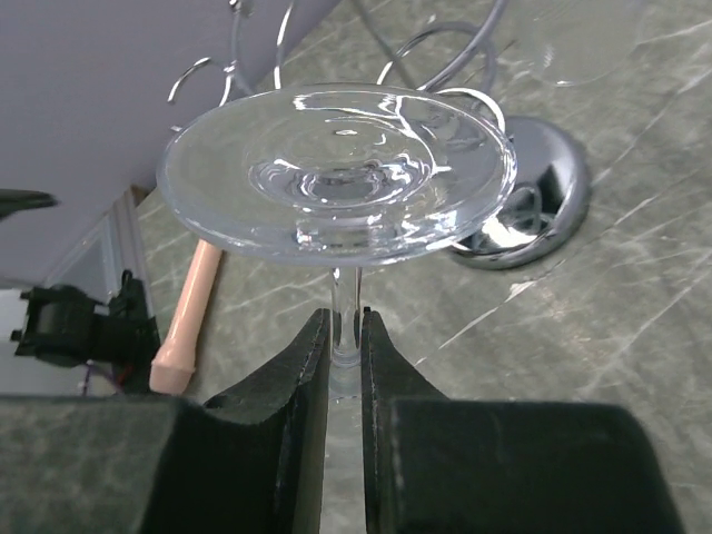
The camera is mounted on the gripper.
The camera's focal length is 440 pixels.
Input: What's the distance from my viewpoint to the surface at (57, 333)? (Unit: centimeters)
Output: 50 cm.
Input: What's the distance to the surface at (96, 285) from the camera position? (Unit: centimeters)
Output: 73 cm.
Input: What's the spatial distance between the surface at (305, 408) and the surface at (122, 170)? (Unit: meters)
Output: 0.79 m.
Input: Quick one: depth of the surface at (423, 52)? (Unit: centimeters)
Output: 51 cm.
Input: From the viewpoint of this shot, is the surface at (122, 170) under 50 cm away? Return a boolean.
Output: False
